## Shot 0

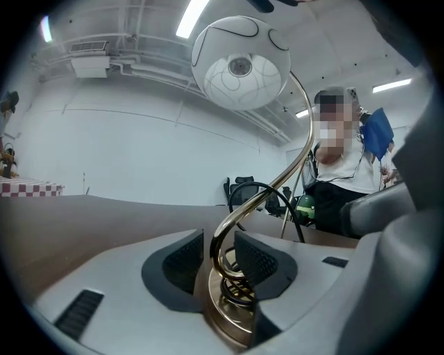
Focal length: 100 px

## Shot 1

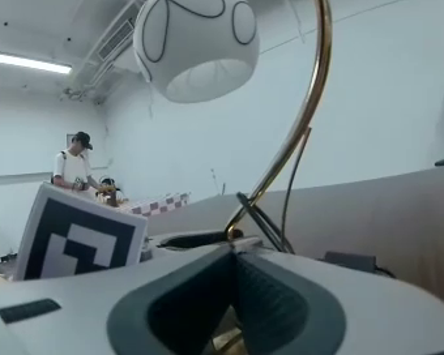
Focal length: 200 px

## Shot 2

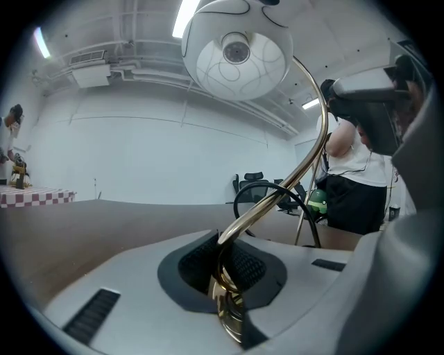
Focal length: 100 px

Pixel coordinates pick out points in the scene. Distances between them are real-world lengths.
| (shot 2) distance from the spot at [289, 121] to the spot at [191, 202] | 4.05 meters |
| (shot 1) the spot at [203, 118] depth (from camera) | 2.35 meters |
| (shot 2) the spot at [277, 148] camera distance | 2.98 meters |
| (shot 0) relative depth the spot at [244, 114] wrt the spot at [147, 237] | 1.91 meters |
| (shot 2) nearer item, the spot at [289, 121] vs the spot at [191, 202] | The spot at [191, 202] |
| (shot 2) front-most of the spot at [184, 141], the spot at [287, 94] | The spot at [184, 141] |
